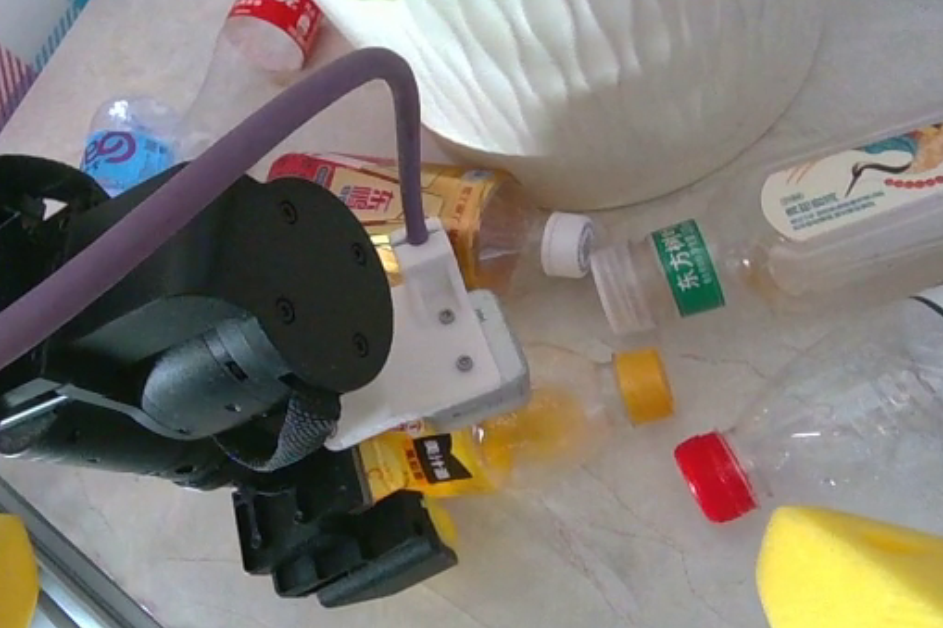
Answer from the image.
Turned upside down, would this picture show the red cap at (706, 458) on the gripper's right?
No.
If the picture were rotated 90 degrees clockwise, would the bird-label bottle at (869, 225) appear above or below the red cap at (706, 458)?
Below.
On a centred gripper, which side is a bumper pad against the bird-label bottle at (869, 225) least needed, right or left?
Left.
